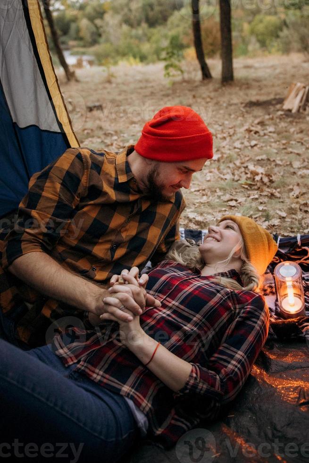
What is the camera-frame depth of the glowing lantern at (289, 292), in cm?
273.6
